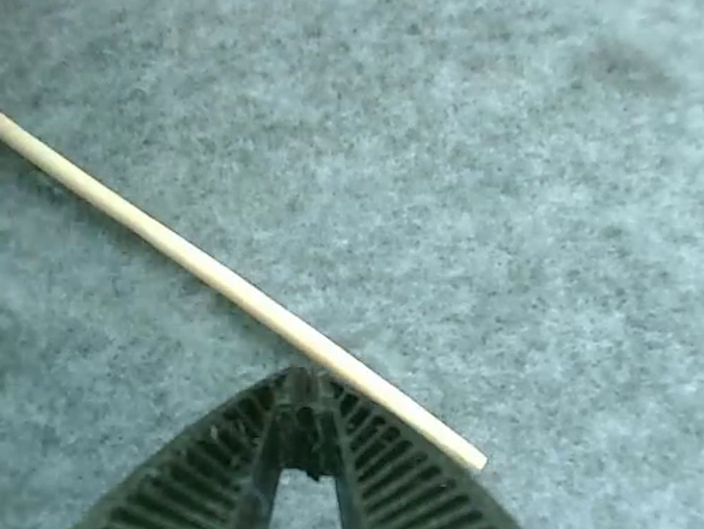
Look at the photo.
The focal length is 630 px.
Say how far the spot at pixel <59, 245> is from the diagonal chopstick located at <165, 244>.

Approximately 0.028 m.

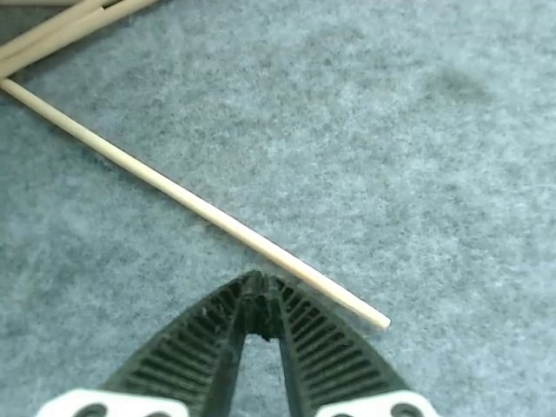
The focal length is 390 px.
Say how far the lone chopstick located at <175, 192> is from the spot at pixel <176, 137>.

Approximately 0.026 m.

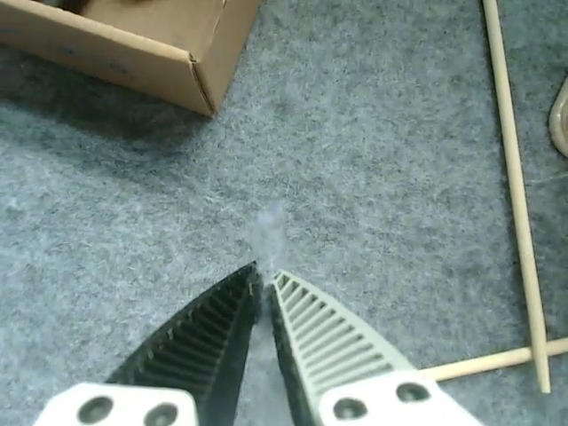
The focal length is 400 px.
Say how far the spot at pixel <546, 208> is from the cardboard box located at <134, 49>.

Approximately 0.187 m.

